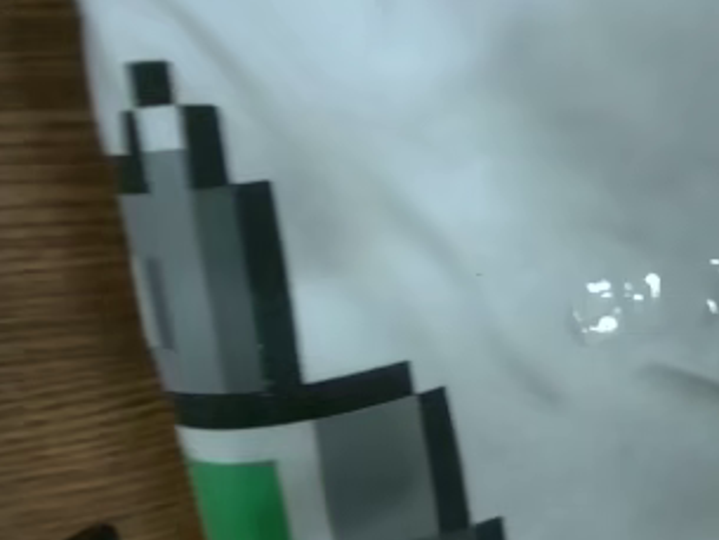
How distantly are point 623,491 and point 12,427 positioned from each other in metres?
0.12

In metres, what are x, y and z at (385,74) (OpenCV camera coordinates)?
(0.005, -0.032, 0.128)

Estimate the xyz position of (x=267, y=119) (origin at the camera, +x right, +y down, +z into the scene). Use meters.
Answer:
(-0.014, -0.024, 0.124)

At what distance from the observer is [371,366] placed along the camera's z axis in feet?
0.43

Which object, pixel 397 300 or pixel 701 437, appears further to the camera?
pixel 701 437

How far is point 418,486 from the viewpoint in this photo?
136 millimetres

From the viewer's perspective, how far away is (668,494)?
5.93 inches

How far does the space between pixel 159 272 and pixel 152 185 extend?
0.045 feet

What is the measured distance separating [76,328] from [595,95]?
105mm

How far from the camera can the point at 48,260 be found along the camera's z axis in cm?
14.6

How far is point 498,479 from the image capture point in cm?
14.0

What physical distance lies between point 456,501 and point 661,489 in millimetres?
46

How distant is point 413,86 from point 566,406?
0.218 ft

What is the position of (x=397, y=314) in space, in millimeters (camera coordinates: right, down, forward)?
(7, 8, 132)

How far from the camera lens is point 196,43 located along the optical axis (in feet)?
0.40

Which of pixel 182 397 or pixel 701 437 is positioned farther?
pixel 701 437

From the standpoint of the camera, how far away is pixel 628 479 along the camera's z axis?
0.485 ft

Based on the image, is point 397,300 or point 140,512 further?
point 140,512

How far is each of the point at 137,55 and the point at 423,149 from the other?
0.05 m

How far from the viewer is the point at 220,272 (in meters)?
0.13

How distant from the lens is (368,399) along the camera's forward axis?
0.432 feet
